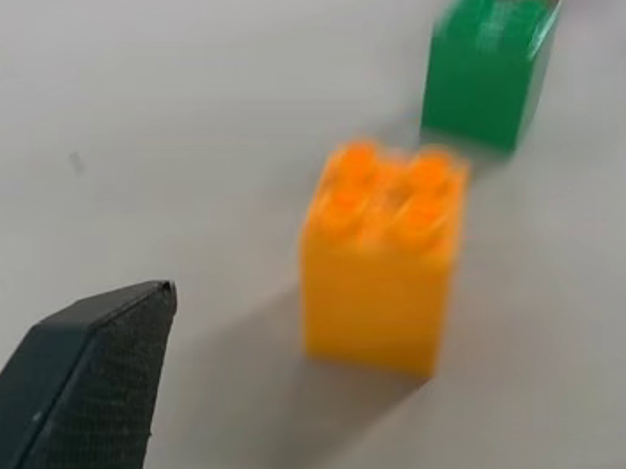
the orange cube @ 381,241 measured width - 3.3 centimeters
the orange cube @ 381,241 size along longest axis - 5.0 centimeters
